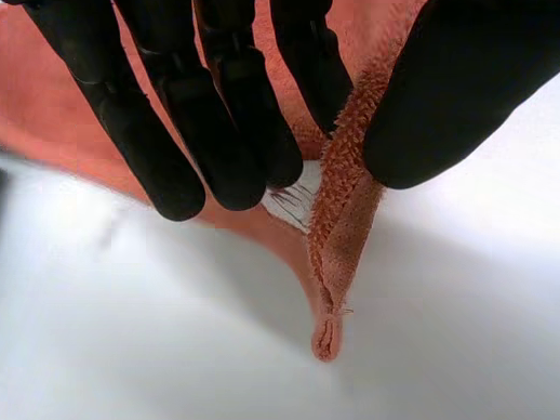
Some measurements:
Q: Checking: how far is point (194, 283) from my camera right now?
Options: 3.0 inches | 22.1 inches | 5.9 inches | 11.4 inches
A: 11.4 inches
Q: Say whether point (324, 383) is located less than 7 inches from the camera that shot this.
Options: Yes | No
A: No
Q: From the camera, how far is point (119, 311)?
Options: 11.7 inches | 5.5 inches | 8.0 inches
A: 11.7 inches
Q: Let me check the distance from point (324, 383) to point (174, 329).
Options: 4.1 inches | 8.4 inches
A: 4.1 inches
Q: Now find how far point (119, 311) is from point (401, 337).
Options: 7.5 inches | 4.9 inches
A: 7.5 inches
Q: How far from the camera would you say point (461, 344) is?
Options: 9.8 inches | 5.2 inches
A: 9.8 inches
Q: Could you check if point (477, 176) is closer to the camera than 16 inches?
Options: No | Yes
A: Yes
